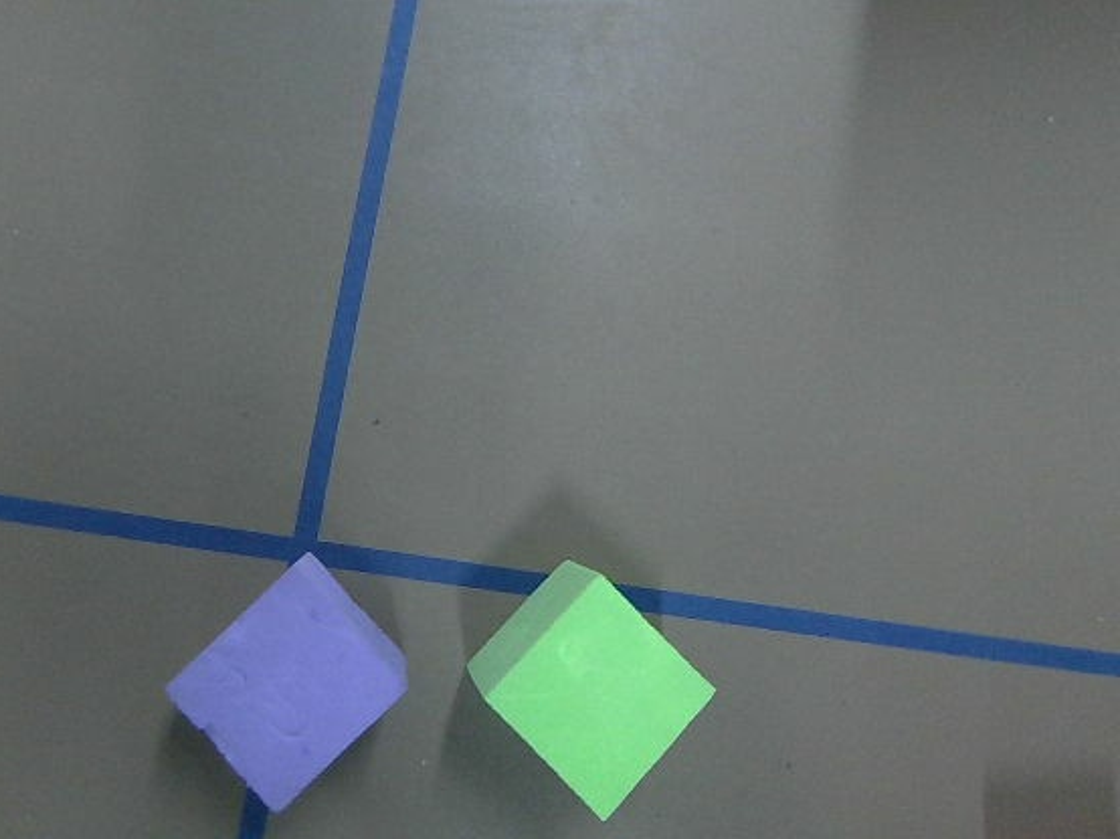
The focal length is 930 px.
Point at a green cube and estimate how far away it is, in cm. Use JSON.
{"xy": [579, 672], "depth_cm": 33.1}
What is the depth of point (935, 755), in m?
0.398
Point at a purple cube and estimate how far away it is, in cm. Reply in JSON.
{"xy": [300, 676], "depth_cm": 32.3}
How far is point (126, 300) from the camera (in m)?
0.392
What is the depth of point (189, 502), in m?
0.384
